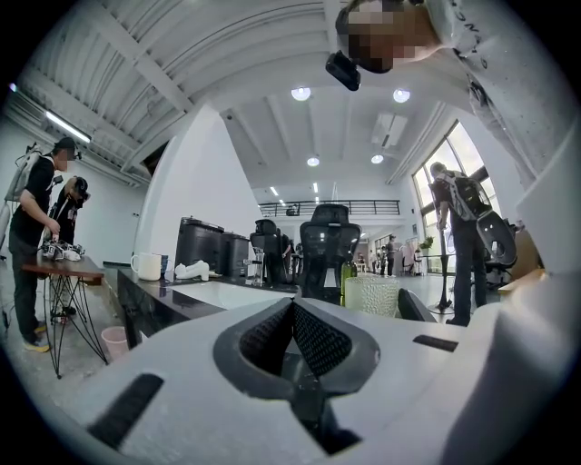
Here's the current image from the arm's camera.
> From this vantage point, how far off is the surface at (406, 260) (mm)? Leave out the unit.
4799
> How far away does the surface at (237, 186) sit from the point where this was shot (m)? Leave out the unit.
2.915
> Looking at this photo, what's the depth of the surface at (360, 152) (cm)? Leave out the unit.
493.0
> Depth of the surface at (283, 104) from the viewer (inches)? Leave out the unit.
136.7
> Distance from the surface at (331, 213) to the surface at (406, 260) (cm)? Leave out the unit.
608.7
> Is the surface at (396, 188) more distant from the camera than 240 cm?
Yes.
